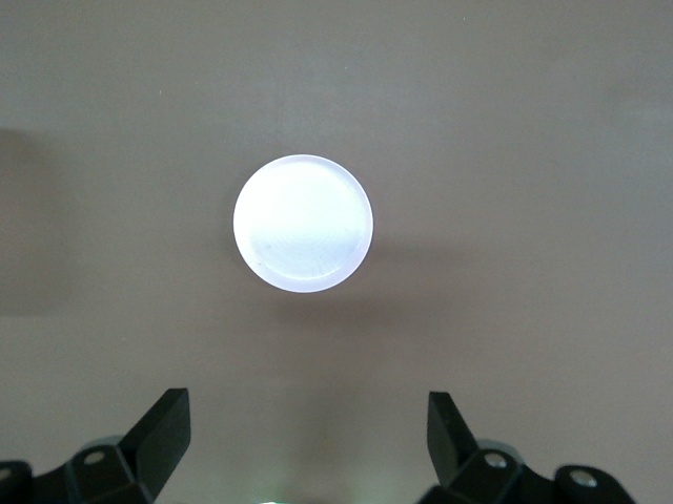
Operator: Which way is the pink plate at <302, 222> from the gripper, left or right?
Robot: Left, as far as I can tell.
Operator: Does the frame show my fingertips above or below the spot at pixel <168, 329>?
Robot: The fingertips appear below the spot at pixel <168, 329> in the frame.
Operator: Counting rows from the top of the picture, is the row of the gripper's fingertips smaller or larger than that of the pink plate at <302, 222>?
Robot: The row number is larger for the gripper's fingertips.
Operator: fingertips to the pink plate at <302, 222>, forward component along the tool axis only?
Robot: About 39.5 cm, forward only.
